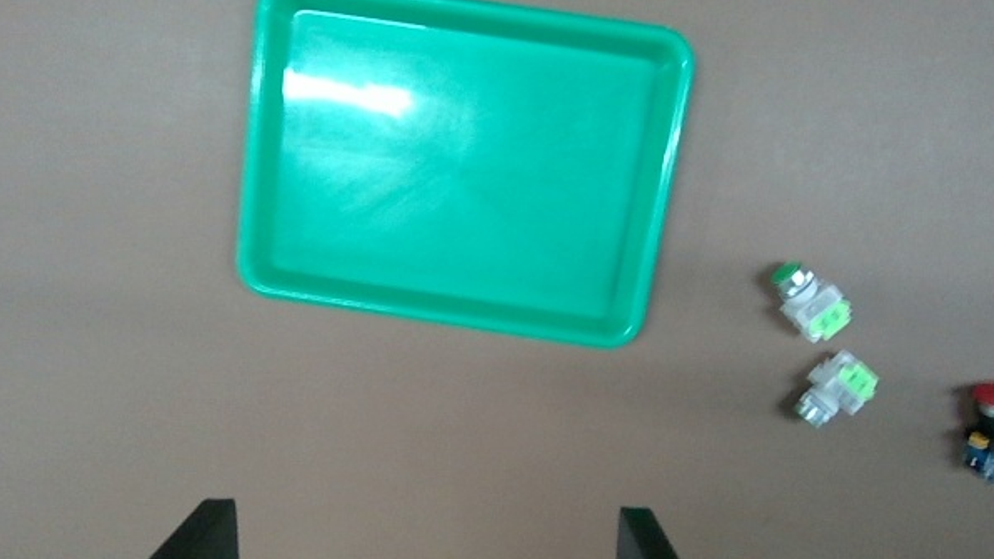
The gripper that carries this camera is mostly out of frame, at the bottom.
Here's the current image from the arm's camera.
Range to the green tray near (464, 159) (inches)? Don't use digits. twenty-one inches
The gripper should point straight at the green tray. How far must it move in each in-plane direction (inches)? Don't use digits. right: zero inches, up: six inches
